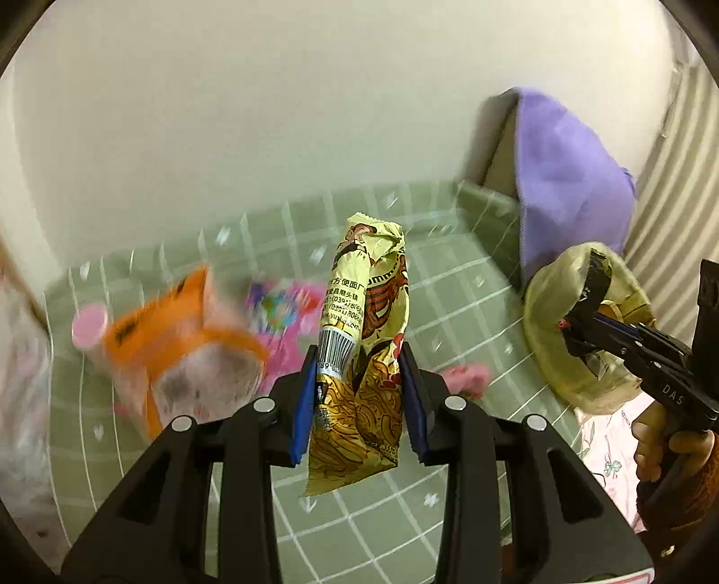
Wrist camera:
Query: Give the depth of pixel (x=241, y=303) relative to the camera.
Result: 0.278 m.
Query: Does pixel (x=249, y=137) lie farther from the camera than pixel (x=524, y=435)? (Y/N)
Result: Y.
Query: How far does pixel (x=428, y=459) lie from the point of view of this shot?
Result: 0.063 m.
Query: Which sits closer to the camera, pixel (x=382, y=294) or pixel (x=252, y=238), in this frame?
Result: Pixel (x=382, y=294).
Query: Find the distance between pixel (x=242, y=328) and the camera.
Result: 0.214 m.
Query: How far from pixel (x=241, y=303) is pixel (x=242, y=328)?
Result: 0.073 m.
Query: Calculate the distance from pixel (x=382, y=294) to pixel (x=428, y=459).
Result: 0.074 m.
